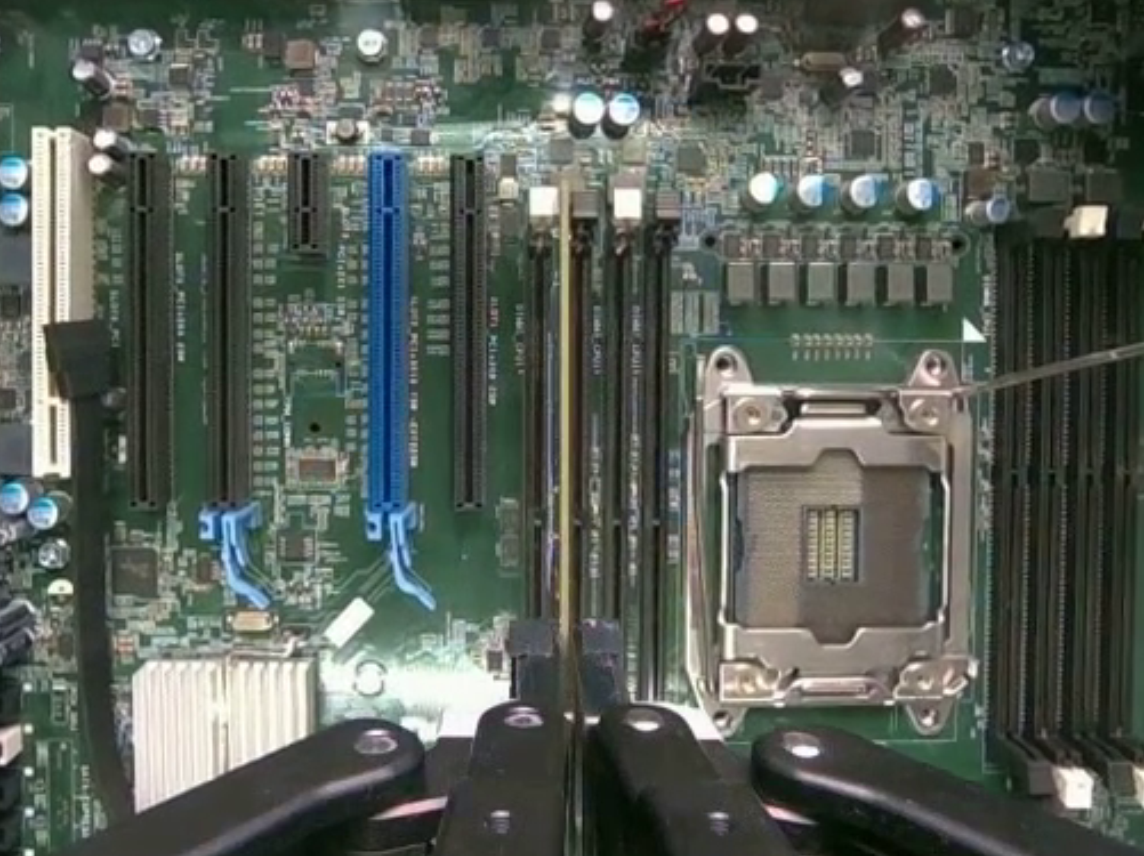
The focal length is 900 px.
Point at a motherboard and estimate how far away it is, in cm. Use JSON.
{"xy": [779, 275], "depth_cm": 23.1}
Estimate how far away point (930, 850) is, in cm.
8.7
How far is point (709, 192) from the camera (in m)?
0.236
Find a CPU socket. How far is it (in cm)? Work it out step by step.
Position in the image: (832, 491)
Opposite edges: (831, 386), (831, 704)
Apparent size = 704 - 386 = 318 px
True size ≈ 8.3 cm
Distance from the camera = focal length · true size / apparent size = 900 · 8.3 / 318 = 23.5 cm
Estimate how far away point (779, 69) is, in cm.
23.6
